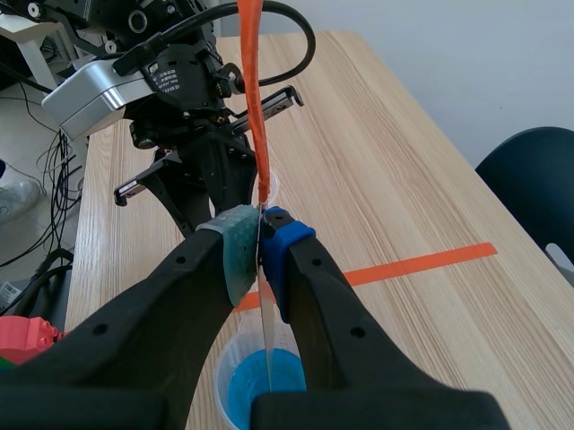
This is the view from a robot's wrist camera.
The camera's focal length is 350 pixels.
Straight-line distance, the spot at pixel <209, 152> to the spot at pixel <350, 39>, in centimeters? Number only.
75.8
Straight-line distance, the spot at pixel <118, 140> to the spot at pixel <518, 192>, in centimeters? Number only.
66.8
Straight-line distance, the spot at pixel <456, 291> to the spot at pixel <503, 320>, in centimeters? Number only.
5.9
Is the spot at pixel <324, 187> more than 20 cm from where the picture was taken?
Yes.
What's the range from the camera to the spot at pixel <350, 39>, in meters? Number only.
0.857
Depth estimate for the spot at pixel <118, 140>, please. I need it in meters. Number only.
0.582
